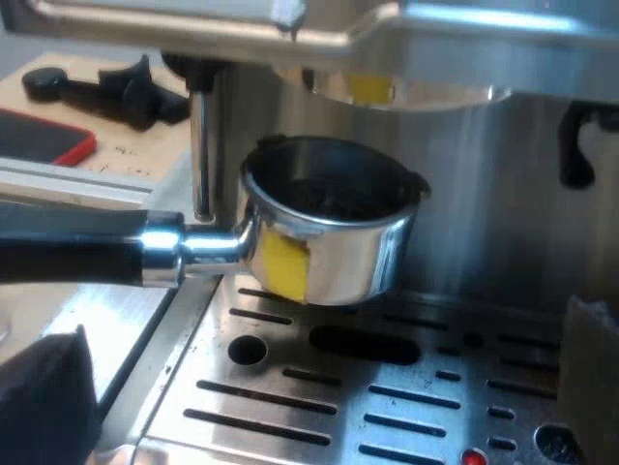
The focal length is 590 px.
Query: Let me know the depth of the steam wand at pixel column 200, row 145. Roughly is fine. Don't use digits.
Result: Two hundred ninety-two millimetres.
Query: How far is the slotted drip tray at pixel column 387, row 397 to the metal holder at pixel column 329, row 237? Roughly is fine. Don't use digits.
Result: One hundred fifteen millimetres.
Query: how far away is the metal holder at pixel column 329, row 237 from the camera in this shot
Roughly is fine. Don't use digits.
Result: One hundred ninety-four millimetres.
Query: What's the camera's distance to the point at column 59, row 70? Roughly is fine. Don't use digits.
Result: Six hundred eleven millimetres.
Query: Verify: the point at column 285, row 361 has smaller depth from the camera than the point at column 352, row 247. (yes/no)
Result: No.
Query: Between the point at column 477, row 22 and the slotted drip tray at pixel column 387, row 397, which is further from where the shot was taken?
Result: The slotted drip tray at pixel column 387, row 397.
